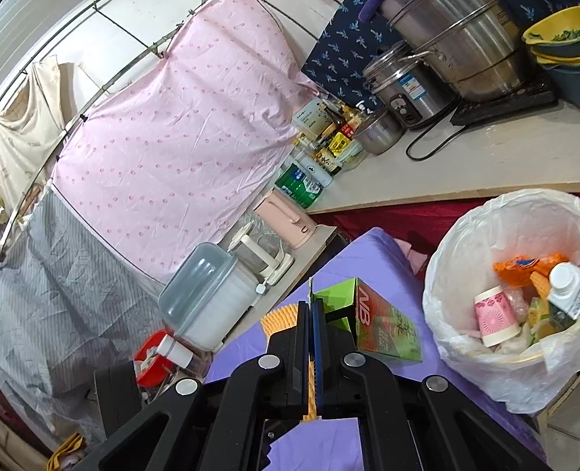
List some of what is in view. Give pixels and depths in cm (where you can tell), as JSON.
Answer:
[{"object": "orange wrapper", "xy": [521, 267], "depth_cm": 26.6}, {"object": "pink paper cup", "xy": [495, 316], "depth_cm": 28.5}, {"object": "white cap", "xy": [563, 277]}]

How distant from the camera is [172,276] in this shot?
1.080 metres

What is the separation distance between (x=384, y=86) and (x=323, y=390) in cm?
81.9

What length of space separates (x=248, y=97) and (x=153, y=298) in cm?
105.2

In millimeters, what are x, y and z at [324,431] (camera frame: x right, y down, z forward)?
(43, 277, 296)

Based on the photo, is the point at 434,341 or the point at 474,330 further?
the point at 474,330

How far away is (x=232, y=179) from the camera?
1.170 meters

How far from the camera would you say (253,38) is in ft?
3.468

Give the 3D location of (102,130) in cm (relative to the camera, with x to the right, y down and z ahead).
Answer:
(-89.5, -49.9, 94.1)

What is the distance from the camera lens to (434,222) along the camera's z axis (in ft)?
2.023

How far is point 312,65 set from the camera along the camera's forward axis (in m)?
1.119

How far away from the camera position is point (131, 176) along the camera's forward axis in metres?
1.005

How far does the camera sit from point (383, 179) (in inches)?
27.21

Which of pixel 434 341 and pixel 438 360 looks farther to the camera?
pixel 434 341

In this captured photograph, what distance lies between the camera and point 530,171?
0.250m

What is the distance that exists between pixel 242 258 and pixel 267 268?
106mm

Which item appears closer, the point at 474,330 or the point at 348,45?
the point at 474,330

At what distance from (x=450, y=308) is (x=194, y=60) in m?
1.436
